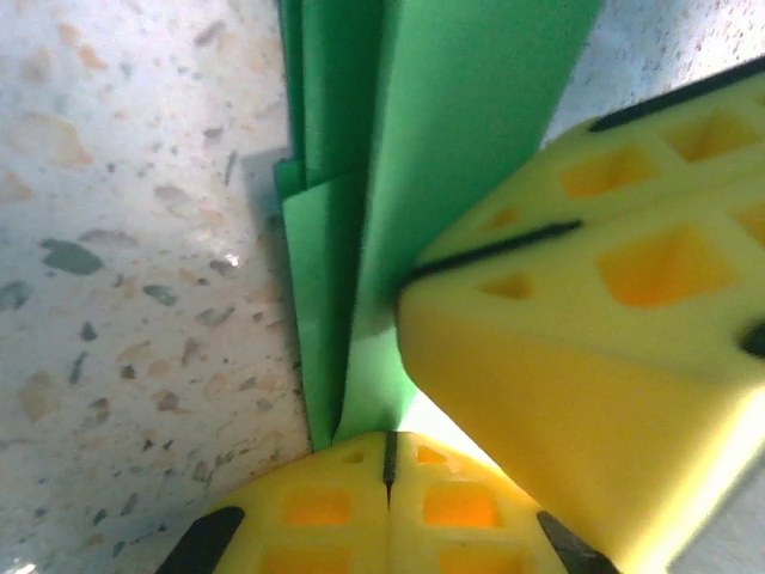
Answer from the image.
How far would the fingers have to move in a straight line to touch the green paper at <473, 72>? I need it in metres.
roughly 0.072 m
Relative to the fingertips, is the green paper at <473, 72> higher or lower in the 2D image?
higher
